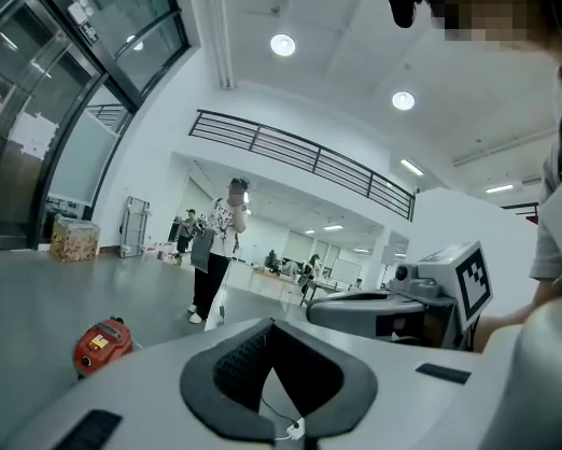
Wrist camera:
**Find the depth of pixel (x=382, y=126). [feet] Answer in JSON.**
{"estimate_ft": 13.4}

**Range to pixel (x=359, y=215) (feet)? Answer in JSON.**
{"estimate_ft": 12.5}

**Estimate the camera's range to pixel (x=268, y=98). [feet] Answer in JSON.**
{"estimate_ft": 12.8}

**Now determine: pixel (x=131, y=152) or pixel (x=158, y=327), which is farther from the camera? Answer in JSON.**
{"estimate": "pixel (x=131, y=152)"}

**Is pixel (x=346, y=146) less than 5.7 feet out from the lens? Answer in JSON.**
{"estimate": false}

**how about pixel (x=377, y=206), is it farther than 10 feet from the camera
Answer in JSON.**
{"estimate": true}

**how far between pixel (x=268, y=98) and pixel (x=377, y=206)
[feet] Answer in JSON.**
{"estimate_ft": 13.3}

